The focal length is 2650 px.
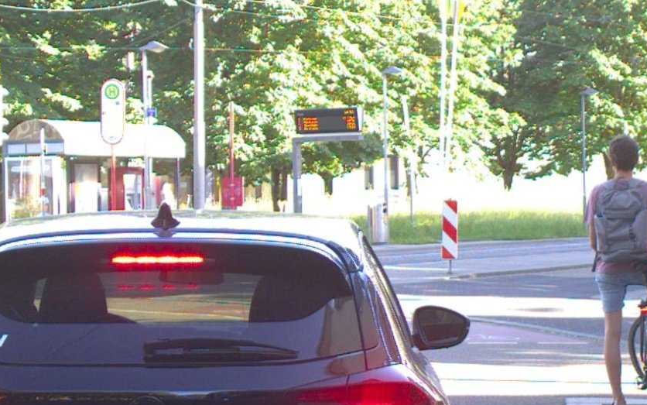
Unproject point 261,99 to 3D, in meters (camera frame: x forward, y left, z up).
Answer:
(76.01, 1.78, 2.92)

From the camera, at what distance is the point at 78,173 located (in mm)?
59027

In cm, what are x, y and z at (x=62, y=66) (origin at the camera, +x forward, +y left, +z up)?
(7695, 757, 392)

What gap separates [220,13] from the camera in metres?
75.1

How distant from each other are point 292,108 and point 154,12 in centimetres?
516

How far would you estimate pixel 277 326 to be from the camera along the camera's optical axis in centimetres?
720

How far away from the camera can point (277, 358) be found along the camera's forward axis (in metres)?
6.99

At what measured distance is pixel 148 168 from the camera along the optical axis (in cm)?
6352

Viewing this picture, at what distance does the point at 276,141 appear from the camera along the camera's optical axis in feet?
250

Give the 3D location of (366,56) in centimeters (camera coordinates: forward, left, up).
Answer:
(7789, -125, 427)

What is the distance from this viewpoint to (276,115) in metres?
75.6

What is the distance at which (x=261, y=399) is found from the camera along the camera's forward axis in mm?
6961

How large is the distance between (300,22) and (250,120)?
11.3ft

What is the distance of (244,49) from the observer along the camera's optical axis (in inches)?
2987
